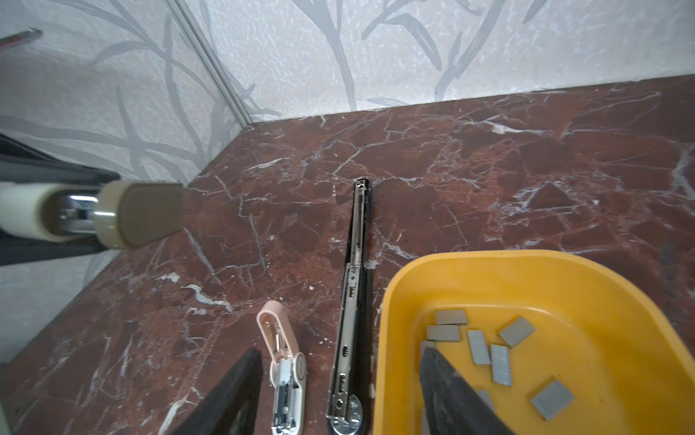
[request] If I'm looking through this camera, how far away is the yellow tray at (489, 259)? (Unit: centimeters) Answer in JSON.
[reply] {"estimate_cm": 20}
[request] The small pink-and-white stapler at (286, 376) or the point at (102, 412), which one's closer? Answer in JSON.
[reply] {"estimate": "small pink-and-white stapler at (286, 376)"}
[request] How far is the beige stapler at (143, 215) from me, looking through this camera? (Unit: centimeters) Answer in JSON.
[reply] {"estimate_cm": 11}
[request] How far back from the lens is the long black stapler at (351, 301)? (Unit: centimeters) Answer in JSON.
[reply] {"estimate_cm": 25}
[request] Which one is deeper in the image, the point at (512, 259) or the point at (567, 228)? Answer in JSON.
[reply] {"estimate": "point at (567, 228)"}
